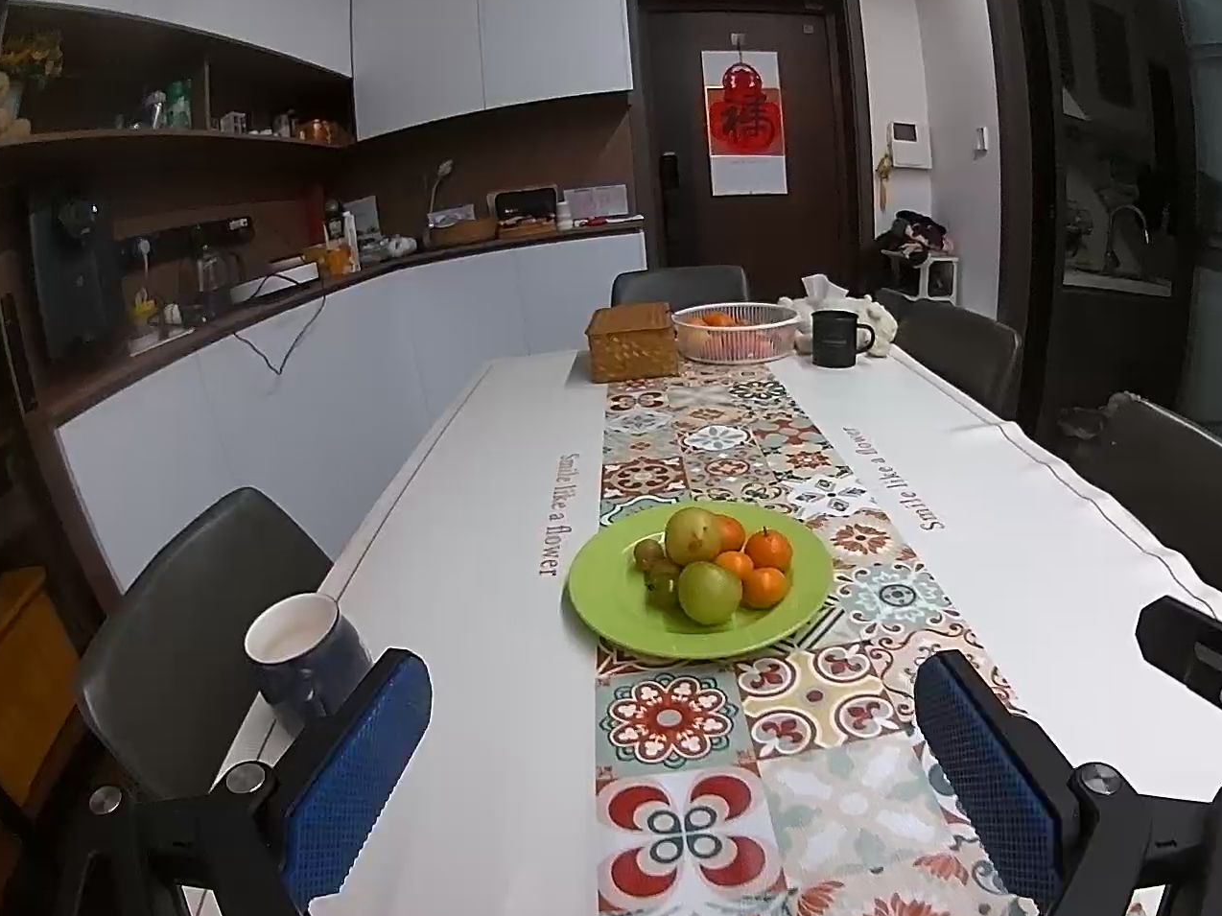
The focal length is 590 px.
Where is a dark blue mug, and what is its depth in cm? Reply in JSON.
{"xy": [308, 655], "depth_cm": 31.8}
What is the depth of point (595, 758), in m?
0.347
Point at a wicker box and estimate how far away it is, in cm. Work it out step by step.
Position in the image: (628, 339)
Edges: (589, 346), (675, 337)
Apparent span = √((675 - 589)² + (346 - 337)²) = 86 px
Physical span ≈ 15.3 cm
Distance = focal length × physical span / apparent span = 590 × 15.3 / 86 = 105.0 cm
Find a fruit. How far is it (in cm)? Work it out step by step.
Position in the image: (708, 590)
Edges: (679, 578), (736, 608)
Apparent span = √((736 - 679)² + (608 - 578)²) = 64 px
Physical span ≈ 4.8 cm
Distance = focal length × physical span / apparent span = 590 × 4.8 / 64 = 44.2 cm
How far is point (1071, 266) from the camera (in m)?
2.104
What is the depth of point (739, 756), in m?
0.341
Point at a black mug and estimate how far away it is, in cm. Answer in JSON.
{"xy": [835, 330], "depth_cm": 102.0}
